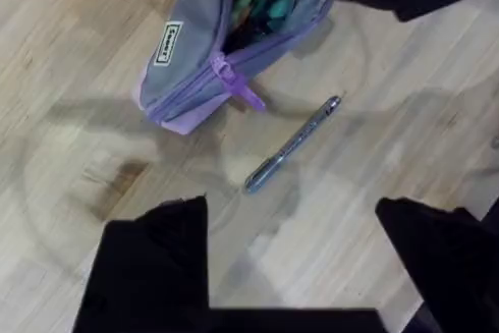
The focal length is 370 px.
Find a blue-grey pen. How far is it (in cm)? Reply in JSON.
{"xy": [269, 166], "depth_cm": 39.2}
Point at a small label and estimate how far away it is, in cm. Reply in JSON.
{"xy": [172, 28], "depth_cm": 32.1}
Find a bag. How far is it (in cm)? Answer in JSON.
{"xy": [195, 74], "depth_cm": 29.0}
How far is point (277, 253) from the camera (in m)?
0.409
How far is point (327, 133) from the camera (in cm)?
40.9
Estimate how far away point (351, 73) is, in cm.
40.9
